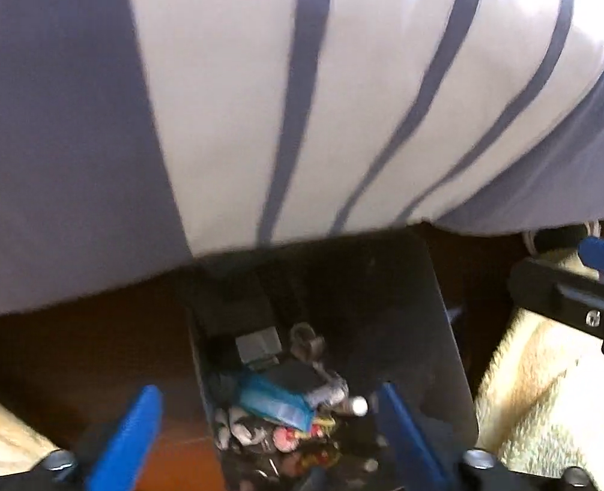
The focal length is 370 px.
Q1. hey which is further back, the point at (265,349) or the point at (177,103)
A1. the point at (265,349)

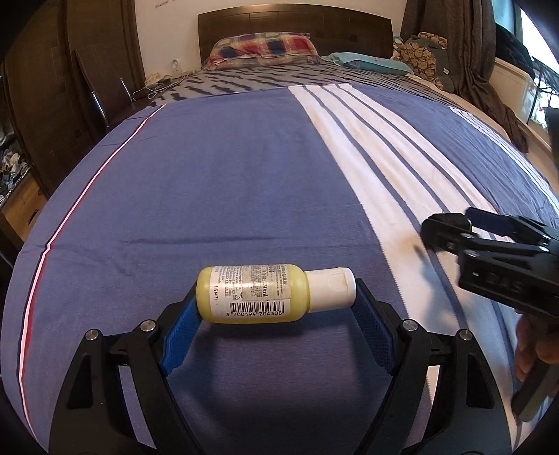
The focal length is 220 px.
Q2. hey which is further back, the point at (277,44) or the point at (240,310)
A2. the point at (277,44)

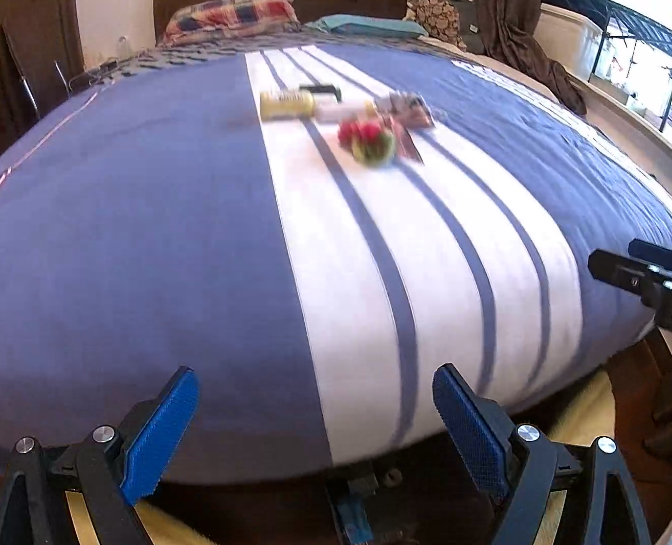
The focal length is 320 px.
Q3. hey which is further back, the point at (151,230) or the point at (159,75)
A3. the point at (159,75)

